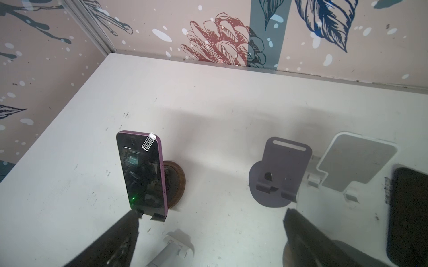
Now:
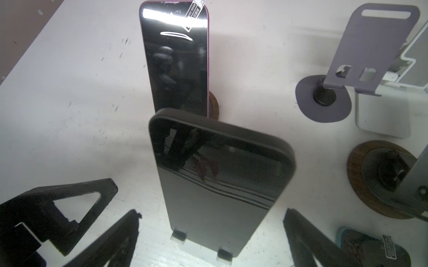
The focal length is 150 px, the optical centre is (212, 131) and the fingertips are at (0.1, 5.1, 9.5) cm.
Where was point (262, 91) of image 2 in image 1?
[222, 170]
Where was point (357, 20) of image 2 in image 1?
[270, 145]
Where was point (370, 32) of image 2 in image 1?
[281, 155]
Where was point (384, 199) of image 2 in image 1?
out of view
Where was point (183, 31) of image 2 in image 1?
[143, 150]
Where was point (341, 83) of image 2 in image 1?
[269, 184]
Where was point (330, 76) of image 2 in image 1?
[261, 177]
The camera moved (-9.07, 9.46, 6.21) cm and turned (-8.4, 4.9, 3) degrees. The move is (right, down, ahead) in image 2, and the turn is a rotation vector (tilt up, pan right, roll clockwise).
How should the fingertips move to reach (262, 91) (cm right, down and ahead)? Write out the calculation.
Same point in image 1: (222, 170)
Lens distortion: small, but non-square pixels can throw off triangulation
Depth by eye ≈ 26.1 cm
Right of the camera ≈ 8.7 cm
Down from the camera ≈ -6.6 cm
Offset = (right, down, depth) − fingertips = (8.7, -6.6, 26.1) − (0.1, 5.1, 9.5) = (8.6, -11.7, 16.6) cm
Between the fingers? no
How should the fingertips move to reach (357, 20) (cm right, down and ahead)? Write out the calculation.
Same point in image 1: (270, 145)
Lens distortion: small
With the camera's turn undone = (270, 145) rotated by (8.4, -4.9, -3) degrees = (256, 120)
Parallax in x = 256 − 357 = -101 px
Pixels from centre = 256 − 212 = 44 px
Depth = (focal length × move right − pixels from centre × move ahead) / parallax = (150 × (-9.07) − 44 × 6.21) / (-101) = (-1360.5 − 273.24) / (-101) = -1633.74 / (-101) = 16.2 cm
Right of the camera ≈ 15.7 cm
Down from the camera ≈ -11.3 cm
Offset = (right, down, depth) − fingertips = (15.7, -11.3, 16.2) − (0.1, 5.1, 9.5) = (15.6, -16.4, 6.7) cm
Between the fingers? no
